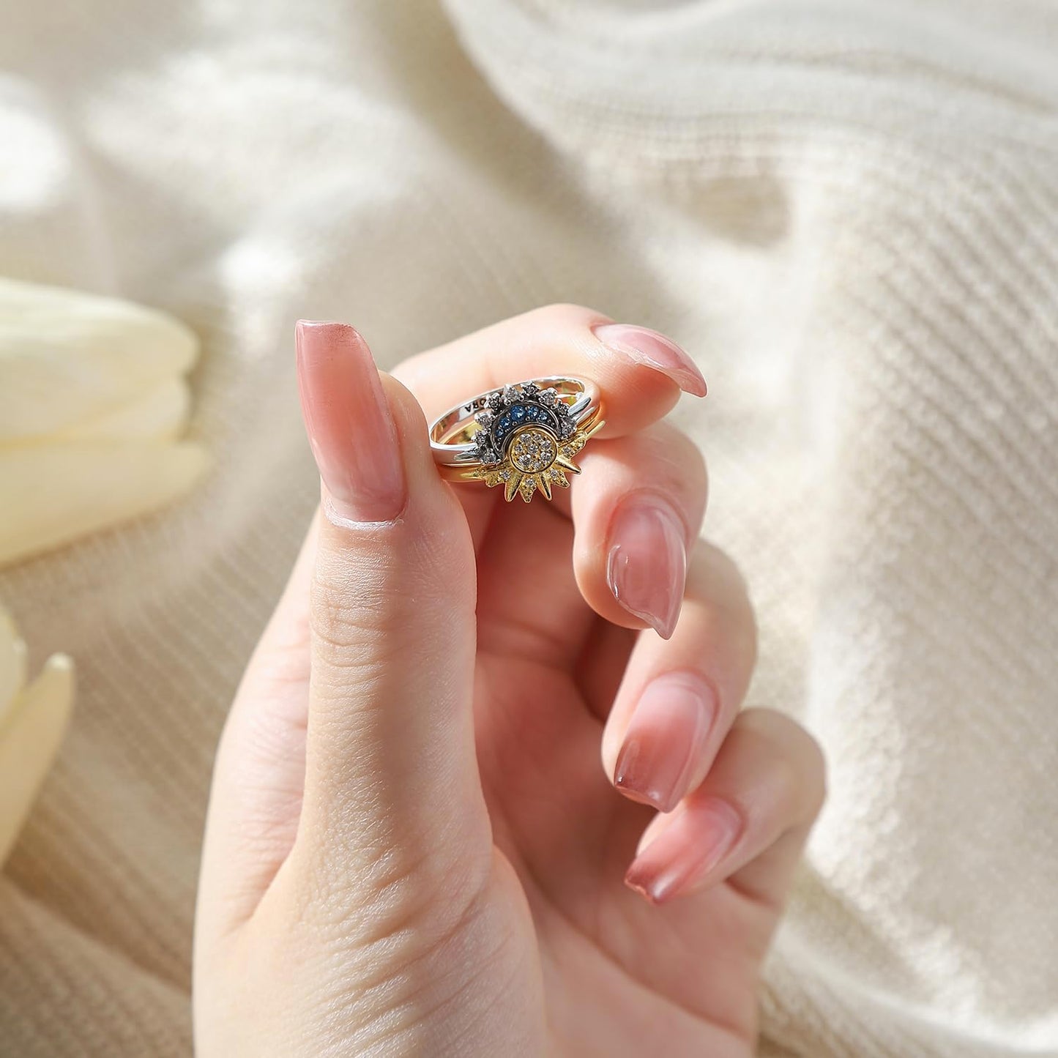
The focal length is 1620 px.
Tell me the distance between the camera and the ring located at column 518, row 436. Use inches. Round it. Number only.
8
Tell me the distance between the camera and the spot at column 1055, row 860. Use inches. Round it. Number only.
11
Tell me the distance between the camera and the spot at column 394, row 649. Use inches. Round it. Number only.
7
Tell me the distance between the camera and the spot at column 903, row 394. Use inches. Round it. Number only.
11
Tell me the distance between the camera and the spot at column 999, row 422. Use inches. Round it. Number only.
11
In three-dimensional space, how far apart are the spot at column 1055, row 860 and the ring located at column 518, row 436? Use inches. Round it. Number only.
6
